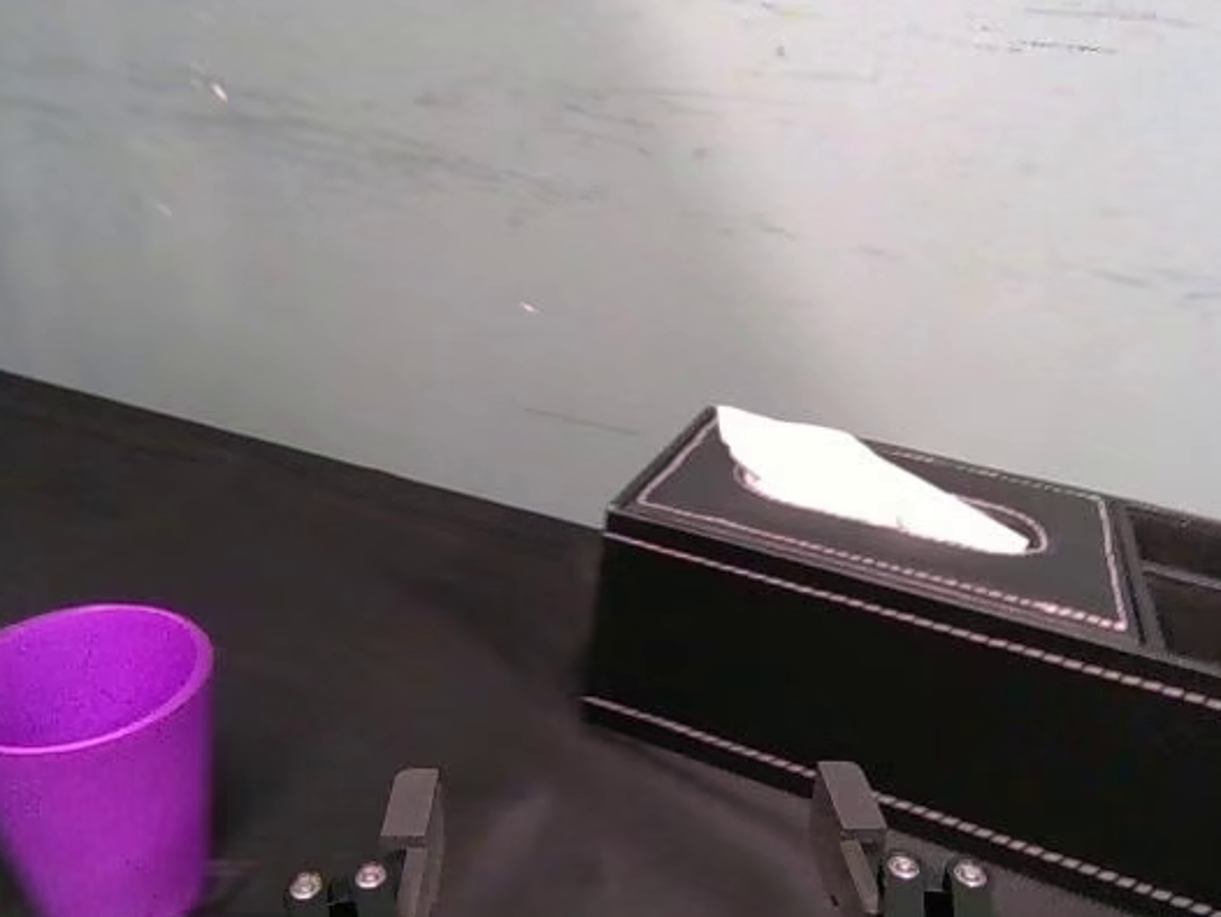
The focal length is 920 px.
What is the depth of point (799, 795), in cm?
33.3
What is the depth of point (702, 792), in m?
0.331
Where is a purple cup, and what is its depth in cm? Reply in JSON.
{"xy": [82, 767], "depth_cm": 21.5}
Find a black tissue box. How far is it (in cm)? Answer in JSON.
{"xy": [934, 644], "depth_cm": 28.8}
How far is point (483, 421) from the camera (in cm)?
81.9
